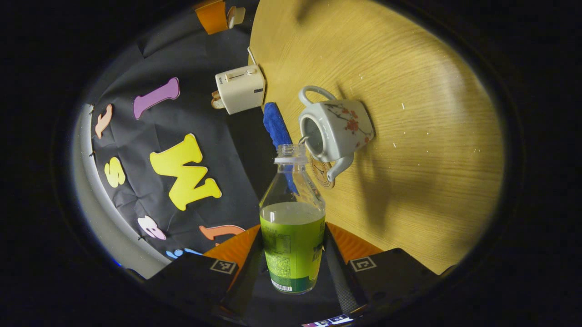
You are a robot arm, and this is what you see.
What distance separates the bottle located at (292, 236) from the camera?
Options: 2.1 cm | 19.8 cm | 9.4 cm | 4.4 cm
9.4 cm
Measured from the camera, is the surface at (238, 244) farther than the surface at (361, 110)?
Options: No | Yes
No
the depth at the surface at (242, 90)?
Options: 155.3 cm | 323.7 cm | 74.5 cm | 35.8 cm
35.8 cm
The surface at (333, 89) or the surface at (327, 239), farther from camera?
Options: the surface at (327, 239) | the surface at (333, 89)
the surface at (333, 89)
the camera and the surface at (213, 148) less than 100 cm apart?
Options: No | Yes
Yes
